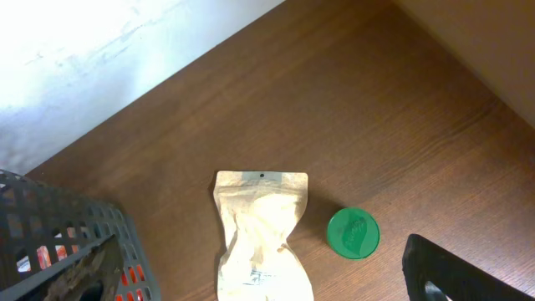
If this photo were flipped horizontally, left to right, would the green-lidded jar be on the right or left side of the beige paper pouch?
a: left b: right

a

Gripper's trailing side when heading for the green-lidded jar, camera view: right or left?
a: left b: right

a

